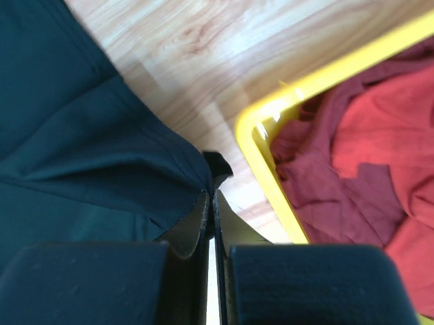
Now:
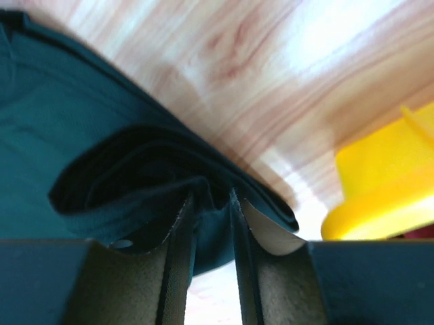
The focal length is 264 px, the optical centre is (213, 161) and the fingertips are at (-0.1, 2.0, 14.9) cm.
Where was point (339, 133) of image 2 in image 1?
[251, 97]
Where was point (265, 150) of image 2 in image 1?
[209, 104]
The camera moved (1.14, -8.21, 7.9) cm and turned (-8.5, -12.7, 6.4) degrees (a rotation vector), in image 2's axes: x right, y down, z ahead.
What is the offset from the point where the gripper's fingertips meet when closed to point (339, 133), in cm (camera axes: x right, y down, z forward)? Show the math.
Match in image 1: (251, 97)
Lens distortion: small
Without the rotation = (251, 97) rotated by (8.5, 12.7, -6.4) degrees = (307, 41)
Disparity in y = 41 - 133 = -92 px
Pixels from centre = 41 - 161 = -120 px
Depth = (focal length * move down - pixels from centre * move ahead) / disparity = (264 * (-8.21) - (-120) * 7.9) / (-92) = (-2167.44 - (-948)) / (-92) = -1219.44 / (-92) = 13.3 cm
Right of the camera = (x - centre x) * depth / focal length = (339 - 213) * 13.3 / 264 = 6.3 cm
Down from the camera = (y - centre y) * depth / focal length = (133 - 161) * 13.3 / 264 = -1.4 cm
From the fingertips = (right, down, depth) - fingertips = (6.3, -1.4, 13.3) - (-0.1, 2.0, 14.9) = (6.4, -3.4, -1.6) cm
Is that point where the fingertips would close? no
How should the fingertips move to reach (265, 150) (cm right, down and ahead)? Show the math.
Match in image 1: (209, 104)
Lens distortion: small
Without the rotation = (209, 104) rotated by (8.5, 12.7, -6.4) degrees = (260, 57)
Disparity in y = 57 - 150 = -93 px
Pixels from centre = 57 - 161 = -104 px
Depth = (focal length * move down - pixels from centre * move ahead) / disparity = (264 * (-8.21) - (-104) * 7.9) / (-93) = (-2167.44 - (-821.6)) / (-93) = -1345.84 / (-93) = 14.5 cm
Right of the camera = (x - centre x) * depth / focal length = (265 - 213) * 14.5 / 264 = 2.9 cm
Down from the camera = (y - centre y) * depth / focal length = (150 - 161) * 14.5 / 264 = -0.6 cm
From the fingertips = (right, down, depth) - fingertips = (2.9, -0.6, 14.5) - (-0.1, 2.0, 14.9) = (3.0, -2.6, -0.4) cm
Is that point where the fingertips would close? no
